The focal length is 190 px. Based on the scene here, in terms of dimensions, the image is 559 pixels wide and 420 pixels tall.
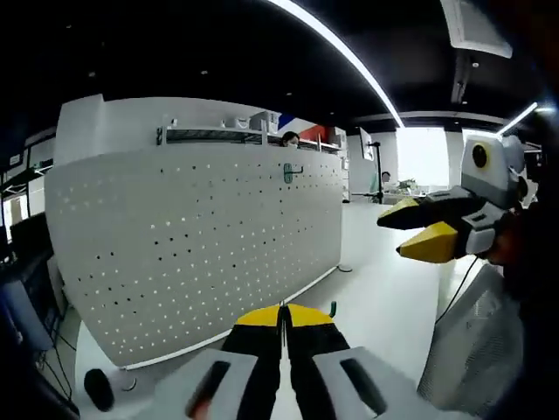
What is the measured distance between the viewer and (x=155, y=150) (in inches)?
8.27

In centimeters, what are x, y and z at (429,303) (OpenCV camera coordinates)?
(37.7, 21.7, 32.1)

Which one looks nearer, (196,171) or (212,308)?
(196,171)

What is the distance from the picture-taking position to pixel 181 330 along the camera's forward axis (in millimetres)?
257

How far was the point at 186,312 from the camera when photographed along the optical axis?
10.47 inches

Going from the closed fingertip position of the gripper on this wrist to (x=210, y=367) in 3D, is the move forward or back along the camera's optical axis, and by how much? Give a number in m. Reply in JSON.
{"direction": "back", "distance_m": 0.079}

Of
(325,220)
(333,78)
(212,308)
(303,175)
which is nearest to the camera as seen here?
(212,308)

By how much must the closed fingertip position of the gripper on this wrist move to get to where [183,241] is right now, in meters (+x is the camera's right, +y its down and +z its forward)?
(-0.150, -0.013, 0.136)

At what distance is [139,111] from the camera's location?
171.4 cm

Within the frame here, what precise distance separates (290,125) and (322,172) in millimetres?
4084

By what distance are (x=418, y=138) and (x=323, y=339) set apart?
598.1cm

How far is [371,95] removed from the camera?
3054 mm

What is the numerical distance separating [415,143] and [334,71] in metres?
3.465

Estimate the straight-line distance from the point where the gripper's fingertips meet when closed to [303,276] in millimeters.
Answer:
376

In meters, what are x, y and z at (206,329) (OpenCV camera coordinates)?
(-0.146, 0.218, 0.293)

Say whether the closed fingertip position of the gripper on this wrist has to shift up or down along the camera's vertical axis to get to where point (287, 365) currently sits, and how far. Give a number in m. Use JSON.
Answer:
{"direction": "down", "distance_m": 0.206}

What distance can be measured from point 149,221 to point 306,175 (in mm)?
351

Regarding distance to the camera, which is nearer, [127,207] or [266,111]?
[127,207]

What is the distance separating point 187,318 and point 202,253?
0.427 ft

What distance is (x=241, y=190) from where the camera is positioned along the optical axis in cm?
32.3

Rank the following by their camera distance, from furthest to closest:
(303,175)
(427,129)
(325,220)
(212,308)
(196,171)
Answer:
(427,129)
(325,220)
(303,175)
(212,308)
(196,171)

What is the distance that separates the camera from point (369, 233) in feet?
3.017

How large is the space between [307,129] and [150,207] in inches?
188.28

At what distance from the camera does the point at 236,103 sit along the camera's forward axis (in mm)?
2827

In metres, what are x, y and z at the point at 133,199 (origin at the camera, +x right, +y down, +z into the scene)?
(-0.209, -0.026, 0.198)

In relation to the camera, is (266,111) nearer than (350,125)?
Yes

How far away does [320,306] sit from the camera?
16.16 inches
